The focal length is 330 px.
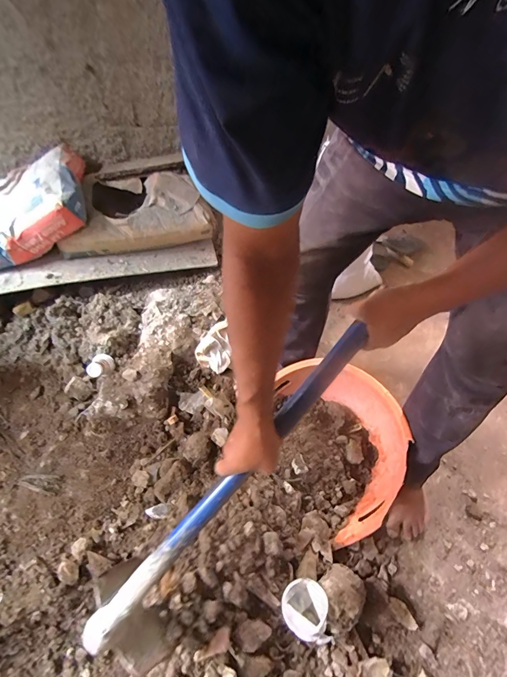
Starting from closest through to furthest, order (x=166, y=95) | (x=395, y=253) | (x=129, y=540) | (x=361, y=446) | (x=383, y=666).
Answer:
(x=383, y=666)
(x=129, y=540)
(x=361, y=446)
(x=166, y=95)
(x=395, y=253)

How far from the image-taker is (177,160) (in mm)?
1250

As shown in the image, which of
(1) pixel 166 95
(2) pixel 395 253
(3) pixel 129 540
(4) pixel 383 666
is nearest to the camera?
(4) pixel 383 666

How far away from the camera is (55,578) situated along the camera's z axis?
71.4 centimetres

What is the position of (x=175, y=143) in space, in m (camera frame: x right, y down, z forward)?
(-0.296, -0.736, 1.260)

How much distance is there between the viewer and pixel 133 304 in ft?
3.899

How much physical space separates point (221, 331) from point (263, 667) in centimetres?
78.1

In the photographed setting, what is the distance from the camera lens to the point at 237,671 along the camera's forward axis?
599 millimetres

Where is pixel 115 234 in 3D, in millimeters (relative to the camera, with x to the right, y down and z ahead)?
(-477, -360, 1152)

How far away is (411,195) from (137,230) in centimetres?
94.0

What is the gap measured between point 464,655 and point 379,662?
7.61 inches

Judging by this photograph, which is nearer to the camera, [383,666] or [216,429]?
[383,666]

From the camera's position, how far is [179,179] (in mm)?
1199

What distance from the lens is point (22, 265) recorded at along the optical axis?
1154 mm

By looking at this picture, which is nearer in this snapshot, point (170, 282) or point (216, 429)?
point (216, 429)

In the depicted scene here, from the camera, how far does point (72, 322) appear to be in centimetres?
111.5

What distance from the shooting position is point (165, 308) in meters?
1.116

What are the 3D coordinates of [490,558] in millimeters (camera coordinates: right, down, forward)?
(563, 524, 794)

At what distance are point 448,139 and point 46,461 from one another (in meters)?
1.044

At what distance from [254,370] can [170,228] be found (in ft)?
3.012

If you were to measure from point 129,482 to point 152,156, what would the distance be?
1.158m

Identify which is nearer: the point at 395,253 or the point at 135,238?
the point at 135,238

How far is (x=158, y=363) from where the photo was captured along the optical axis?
39.38 inches
